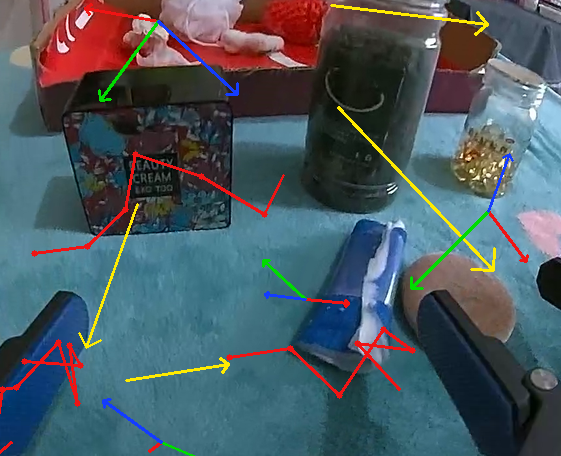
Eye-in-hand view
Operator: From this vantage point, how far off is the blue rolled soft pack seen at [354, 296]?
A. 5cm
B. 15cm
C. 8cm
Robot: B. 15cm
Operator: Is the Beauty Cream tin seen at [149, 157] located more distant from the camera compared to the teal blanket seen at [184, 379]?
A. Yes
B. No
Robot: A. Yes
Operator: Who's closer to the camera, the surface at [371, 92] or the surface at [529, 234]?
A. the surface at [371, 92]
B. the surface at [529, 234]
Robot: A. the surface at [371, 92]
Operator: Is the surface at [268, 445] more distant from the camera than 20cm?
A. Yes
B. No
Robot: B. No
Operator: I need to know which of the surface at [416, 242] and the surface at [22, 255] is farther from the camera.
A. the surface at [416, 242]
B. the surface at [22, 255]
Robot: A. the surface at [416, 242]
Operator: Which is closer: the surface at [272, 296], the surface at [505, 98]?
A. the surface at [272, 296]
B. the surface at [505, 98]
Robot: A. the surface at [272, 296]
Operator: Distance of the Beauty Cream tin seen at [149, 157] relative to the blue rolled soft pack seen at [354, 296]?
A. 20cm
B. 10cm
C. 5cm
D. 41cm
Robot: B. 10cm
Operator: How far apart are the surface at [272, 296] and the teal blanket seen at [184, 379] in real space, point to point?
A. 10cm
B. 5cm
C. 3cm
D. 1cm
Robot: B. 5cm
